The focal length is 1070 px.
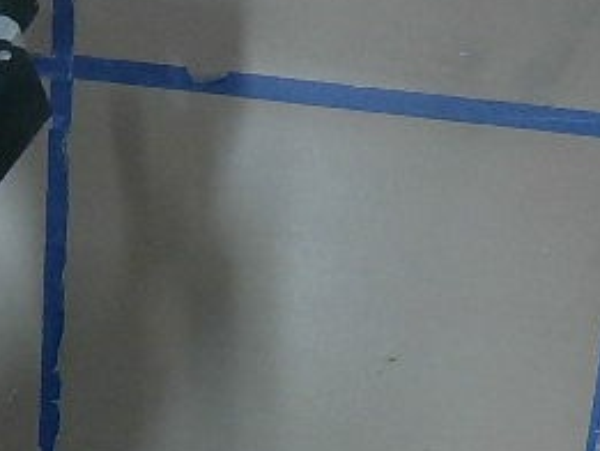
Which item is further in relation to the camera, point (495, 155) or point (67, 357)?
point (67, 357)

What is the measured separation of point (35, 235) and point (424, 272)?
0.560 feet

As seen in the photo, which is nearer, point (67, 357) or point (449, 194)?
point (449, 194)

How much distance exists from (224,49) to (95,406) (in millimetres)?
169

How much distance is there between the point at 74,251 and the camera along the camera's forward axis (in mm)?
479

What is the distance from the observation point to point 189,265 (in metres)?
0.47

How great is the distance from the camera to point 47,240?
0.48 m

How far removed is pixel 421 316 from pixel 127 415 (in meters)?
0.14

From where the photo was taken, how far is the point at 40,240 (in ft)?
1.58

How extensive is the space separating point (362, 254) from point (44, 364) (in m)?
0.15

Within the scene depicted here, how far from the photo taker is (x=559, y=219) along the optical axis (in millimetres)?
429

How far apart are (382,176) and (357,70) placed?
0.04 metres

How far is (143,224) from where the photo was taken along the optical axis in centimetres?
47.0

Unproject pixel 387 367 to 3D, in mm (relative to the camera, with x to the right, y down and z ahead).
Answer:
(37, 61, 456)

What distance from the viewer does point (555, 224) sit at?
43.0 cm

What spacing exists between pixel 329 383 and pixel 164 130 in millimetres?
128

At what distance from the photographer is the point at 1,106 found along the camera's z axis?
364mm

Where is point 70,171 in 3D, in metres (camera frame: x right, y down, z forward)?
(-0.097, -0.023, 0.474)

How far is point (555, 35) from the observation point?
419mm

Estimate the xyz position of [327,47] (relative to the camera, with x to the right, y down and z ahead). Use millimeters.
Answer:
(12, -72, 440)
